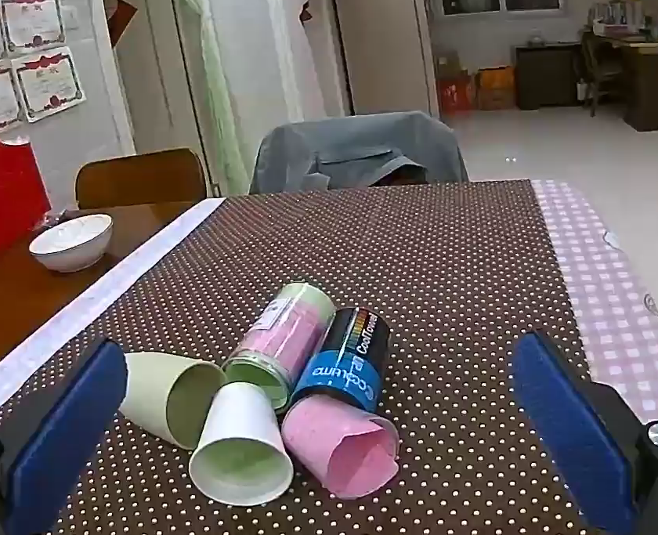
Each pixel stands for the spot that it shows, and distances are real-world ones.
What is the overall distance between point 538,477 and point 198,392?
27.1cm

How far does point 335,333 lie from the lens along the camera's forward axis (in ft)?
1.340

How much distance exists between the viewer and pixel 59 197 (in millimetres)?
1355

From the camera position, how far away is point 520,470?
1.037 ft

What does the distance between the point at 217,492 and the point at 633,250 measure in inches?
80.84

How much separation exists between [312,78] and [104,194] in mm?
1807

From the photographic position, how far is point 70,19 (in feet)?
4.296

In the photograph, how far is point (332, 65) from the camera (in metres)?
3.341

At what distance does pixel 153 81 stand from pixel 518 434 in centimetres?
250.8

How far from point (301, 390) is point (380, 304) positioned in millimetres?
209

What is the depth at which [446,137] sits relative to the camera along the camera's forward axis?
104.0 cm

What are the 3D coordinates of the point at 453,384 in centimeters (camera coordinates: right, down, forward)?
(11.0, 10.6, 41.5)

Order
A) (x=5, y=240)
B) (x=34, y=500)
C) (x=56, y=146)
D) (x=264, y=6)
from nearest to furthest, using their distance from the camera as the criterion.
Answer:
(x=34, y=500) → (x=5, y=240) → (x=56, y=146) → (x=264, y=6)

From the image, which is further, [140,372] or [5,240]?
[5,240]

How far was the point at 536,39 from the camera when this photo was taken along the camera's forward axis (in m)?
4.221

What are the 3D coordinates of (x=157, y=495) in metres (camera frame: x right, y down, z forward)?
(-0.132, 0.185, 0.338)

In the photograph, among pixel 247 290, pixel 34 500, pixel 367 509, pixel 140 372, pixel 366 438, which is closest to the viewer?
pixel 34 500

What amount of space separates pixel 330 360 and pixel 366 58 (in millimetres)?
3714

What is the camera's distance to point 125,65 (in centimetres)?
225.8

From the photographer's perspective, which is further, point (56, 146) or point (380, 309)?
point (56, 146)

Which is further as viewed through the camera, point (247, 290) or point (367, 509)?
point (247, 290)

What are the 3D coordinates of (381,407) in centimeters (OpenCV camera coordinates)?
(4.5, 12.2, 40.6)

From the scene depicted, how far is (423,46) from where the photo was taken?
3483mm
